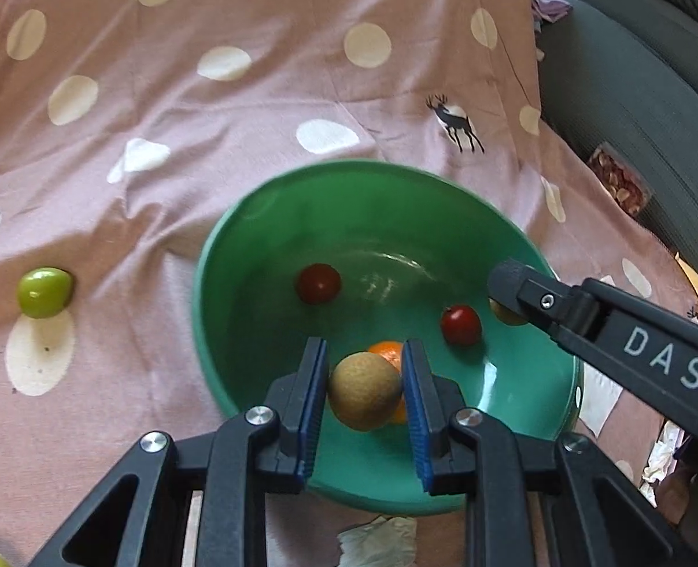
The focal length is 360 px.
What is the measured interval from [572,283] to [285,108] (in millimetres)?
374

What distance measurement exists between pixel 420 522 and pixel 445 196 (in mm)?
207

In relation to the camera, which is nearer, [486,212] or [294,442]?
[294,442]

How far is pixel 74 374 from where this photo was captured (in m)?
0.171

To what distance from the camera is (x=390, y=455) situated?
18.9cm

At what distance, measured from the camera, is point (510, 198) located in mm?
390

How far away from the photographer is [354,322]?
23.5 cm

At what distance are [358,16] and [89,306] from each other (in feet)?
1.547

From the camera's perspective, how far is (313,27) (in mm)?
389

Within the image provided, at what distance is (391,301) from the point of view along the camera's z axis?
25.0 cm

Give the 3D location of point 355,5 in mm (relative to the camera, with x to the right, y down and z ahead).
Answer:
(3, -389, 387)

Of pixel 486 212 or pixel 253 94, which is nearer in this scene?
pixel 486 212

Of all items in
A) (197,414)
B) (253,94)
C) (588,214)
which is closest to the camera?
(197,414)

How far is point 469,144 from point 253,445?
0.451 m

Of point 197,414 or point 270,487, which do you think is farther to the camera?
point 197,414

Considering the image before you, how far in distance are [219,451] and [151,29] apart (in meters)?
0.480

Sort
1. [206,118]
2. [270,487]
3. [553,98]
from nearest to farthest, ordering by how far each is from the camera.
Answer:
[270,487] → [206,118] → [553,98]

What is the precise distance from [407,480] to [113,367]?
0.185 m

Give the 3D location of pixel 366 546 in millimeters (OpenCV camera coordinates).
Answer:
(7, 136, 146)

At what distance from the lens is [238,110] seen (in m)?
0.343

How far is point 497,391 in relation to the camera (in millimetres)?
212

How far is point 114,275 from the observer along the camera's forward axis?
19.6 centimetres

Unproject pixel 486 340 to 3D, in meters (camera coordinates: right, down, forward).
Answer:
(0.098, 0.042, 0.240)
